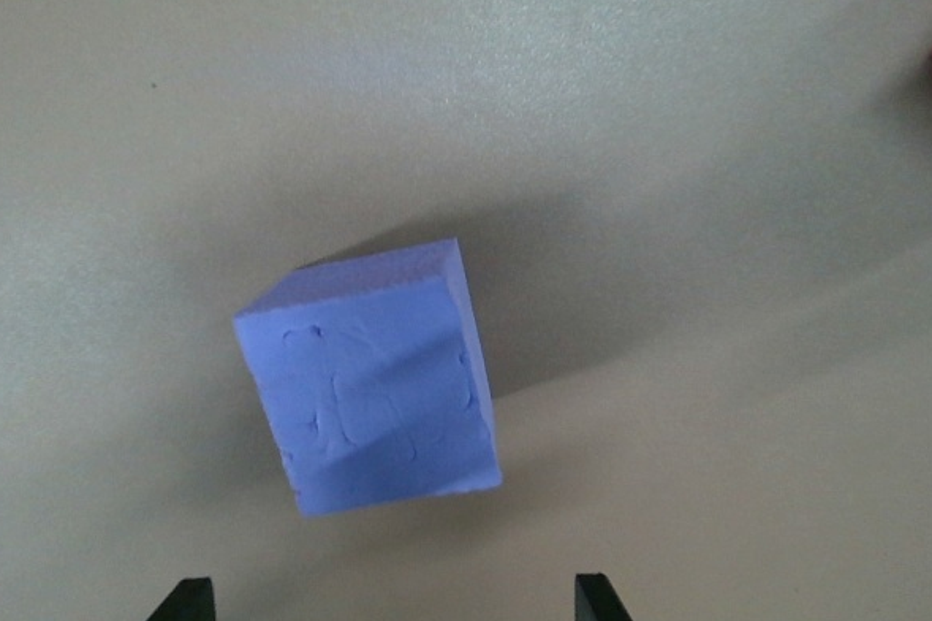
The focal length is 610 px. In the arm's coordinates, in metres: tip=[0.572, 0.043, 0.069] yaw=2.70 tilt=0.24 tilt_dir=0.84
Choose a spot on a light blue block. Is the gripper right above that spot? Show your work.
Light blue block: at (361, 346)
Going straight down, the gripper lands at: (419, 457)
Error right in the picture ≈ -0.006 m
Error up in the picture ≈ 0.067 m
Picture right, in the arm's axes = (cos(yaw), sin(yaw)) = (cos(2.70), sin(2.70)) = (-0.904, 0.427)
Picture up, in the arm's axes = (-sin(yaw), cos(yaw)) = (-0.427, -0.904)
Move = error right × picture right + error up × picture up = -0.006 × (-0.904, 0.427) + 0.067 × (-0.427, -0.904) = (-0.023, -0.063) m
New position = tip + move = (0.572, 0.043) + (-0.023, -0.063) = (0.549, -0.020) m
Length of the move = √((-0.023)² + (-0.063)²) = 0.067 m
Lined up (within 0.02 m)? 0.067 ≥ 0.02, so no
